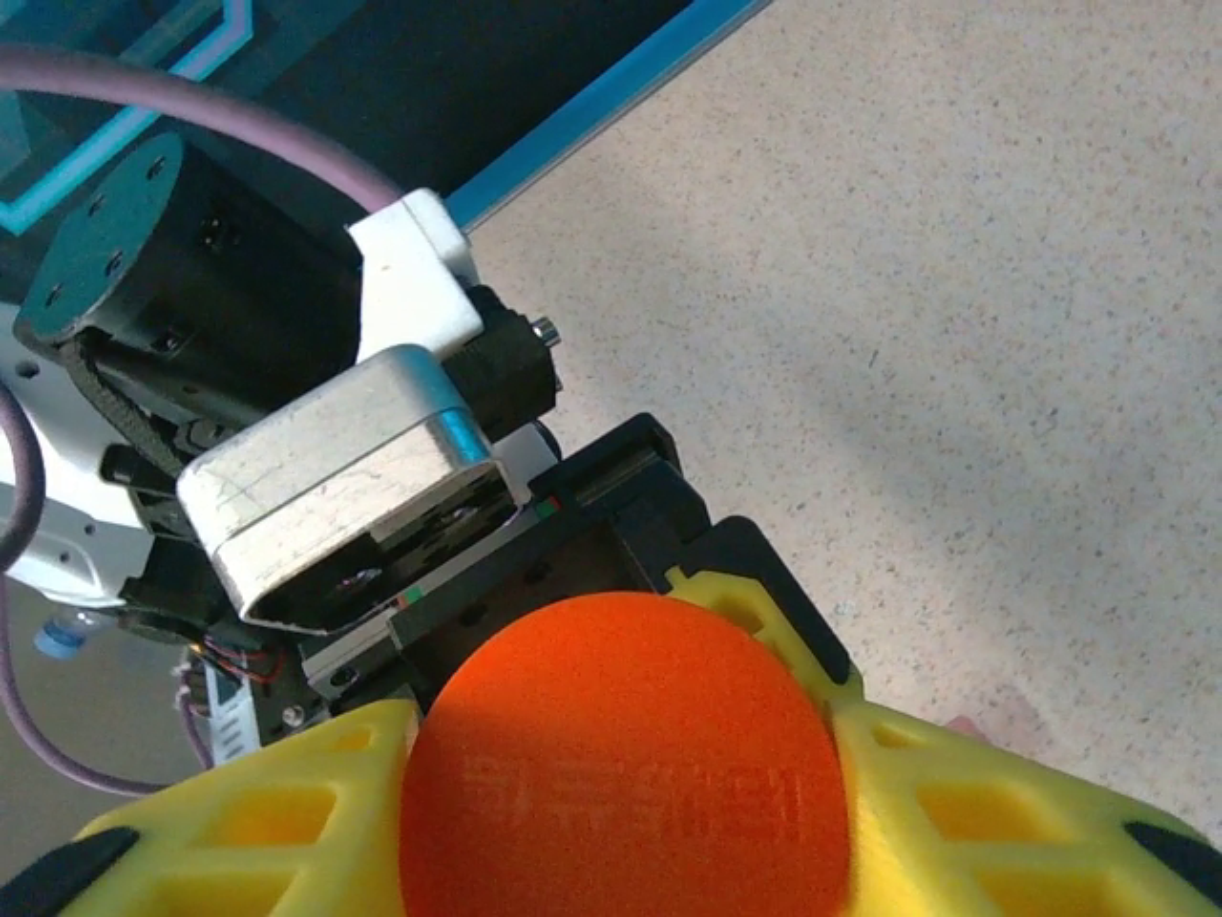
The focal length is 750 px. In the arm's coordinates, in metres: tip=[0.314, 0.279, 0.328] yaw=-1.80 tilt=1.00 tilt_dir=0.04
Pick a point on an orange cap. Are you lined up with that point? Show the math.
Orange cap: pixel (621, 763)
Where the gripper would land if lowered straight down: (624, 743)
Gap right in the picture ≈ 0.003 m
Gap up in the picture ≈ -0.003 m
Picture right, in the arm's axes = (cos(yaw), sin(yaw)) = (cos(-1.80), sin(-1.80)) = (-0.227, -0.974)
Picture up, in the arm's axes = (-sin(yaw), cos(yaw)) = (0.974, -0.227)
Move = gap right · picture right + gap up · picture up = 0.003 · (-0.227, -0.974) + (-0.003) · (0.974, -0.227) = (-0.004, -0.002) m
Target = tip + move = (0.314, 0.279) + (-0.004, -0.002) = (0.310, 0.277) m
Length of the move = √((-0.004)² + (-0.002)²) = 0.004 m
Lined up (within 0.02 m)? 0.004 < 0.02, so yes
